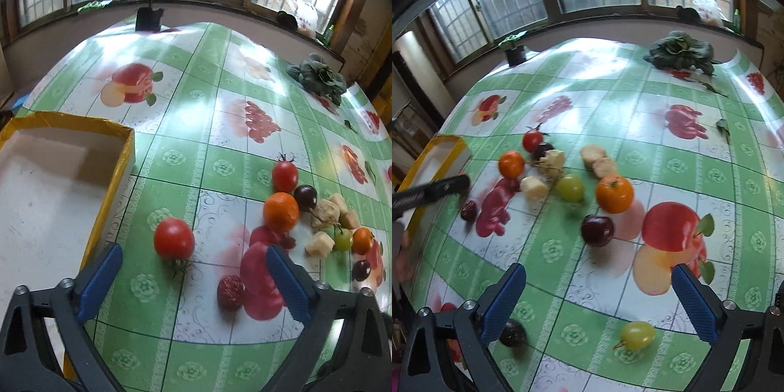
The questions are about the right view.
<question>What's the depth of the dark round fruit located at <512, 332> in this frame? A rough figure will do. Tell me briefly.</question>
<answer>I'd say 122 mm.</answer>
<question>How far does the dark plum located at <597, 230> lie from the point of view of this shot? A rough figure will do. Tell me briefly.</question>
<answer>I'd estimate 153 mm.</answer>
<question>whether the green grape located at <637, 335> is farther from the viewer than the spot at pixel <599, 328></question>
<answer>Nope.</answer>
<question>More than 98 mm between the camera and the spot at pixel <558, 308>?</question>
<answer>Yep.</answer>
<question>For this image, determine the depth of the spot at pixel <653, 188>. A rough figure will do. Tell me briefly.</question>
<answer>Maybe 185 mm.</answer>
<question>Give me the depth of the spot at pixel <538, 196>. A rough figure will do. Tell me briefly.</question>
<answer>Looks like 198 mm.</answer>
<question>Guess how far the spot at pixel <659, 59> is from the lens. A rough figure will do. Tell me briefly.</question>
<answer>Its depth is about 326 mm.</answer>
<question>Let me know the depth of the spot at pixel <618, 215>. A rough figure will do. Tell me briefly.</question>
<answer>Its depth is about 178 mm.</answer>
